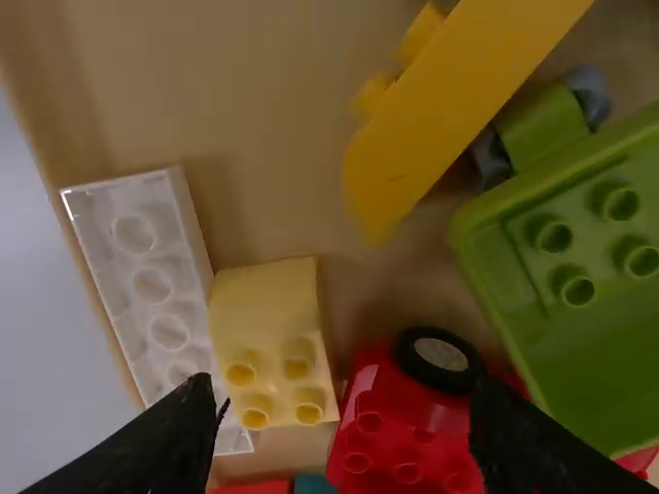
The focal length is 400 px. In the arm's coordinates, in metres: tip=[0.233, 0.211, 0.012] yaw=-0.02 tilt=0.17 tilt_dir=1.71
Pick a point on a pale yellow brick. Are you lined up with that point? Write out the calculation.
Pale yellow brick: at (270, 320)
Where the gripper would land: (343, 317)
Error right in the image ~ -0.020 m
Error up in the image ~ 0.009 m
Image right, in the arm's axes = (cos(yaw), sin(yaw)) = (cos(-0.02), sin(-0.02)) = (1.000, -0.020)
Image up, in the arm's axes = (-sin(yaw), cos(yaw)) = (0.020, 1.000)
Move = error right * image right + error up * image up = -0.020 * (1.000, -0.020) + 0.009 * (0.020, 1.000) = (-0.020, 0.009) m
Goal = tip + move = (0.233, 0.211) + (-0.020, 0.009) = (0.213, 0.220) m
Distance to move = sqrt((-0.020)**2 + 0.009**2) = 0.022 m
Lined up (within 0.02 m)? 0.022 >= 0.02, so no
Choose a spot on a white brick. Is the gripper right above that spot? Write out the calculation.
White brick: at (149, 279)
Where the gripper would land: (343, 317)
Error right in the image ~ -0.058 m
Error up in the image ~ 0.017 m
Image right, in the arm's axes = (cos(yaw), sin(yaw)) = (cos(-0.02), sin(-0.02)) = (1.000, -0.020)
Image up, in the arm's axes = (-sin(yaw), cos(yaw)) = (0.020, 1.000)
Move = error right * image right + error up * image up = -0.058 * (1.000, -0.020) + 0.017 * (0.020, 1.000) = (-0.058, 0.018) m
Goal = tip + move = (0.233, 0.211) + (-0.058, 0.018) = (0.175, 0.229) m
Distance to move = sqrt((-0.058)**2 + 0.018**2) = 0.061 m
Lined up (within 0.02 m)? 0.061 >= 0.02, so no
